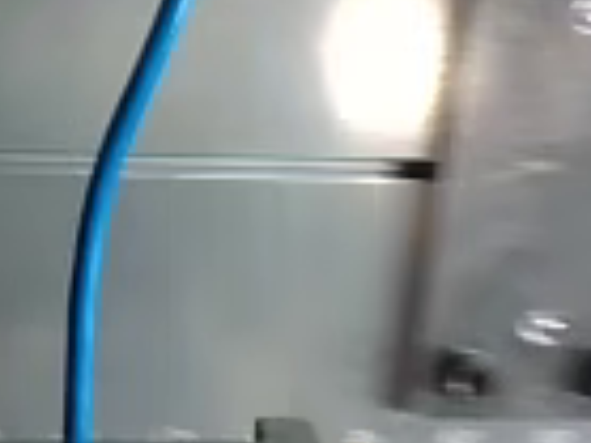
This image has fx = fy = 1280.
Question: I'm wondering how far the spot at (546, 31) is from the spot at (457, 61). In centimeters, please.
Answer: 1.7 cm.

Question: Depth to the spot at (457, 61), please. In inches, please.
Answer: 9.9 in.

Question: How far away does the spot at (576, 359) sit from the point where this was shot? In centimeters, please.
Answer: 26.8 cm.

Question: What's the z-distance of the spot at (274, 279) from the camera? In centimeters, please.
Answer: 25.3 cm.

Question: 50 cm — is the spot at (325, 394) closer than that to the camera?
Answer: Yes.

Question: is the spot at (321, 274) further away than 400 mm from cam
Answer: No.

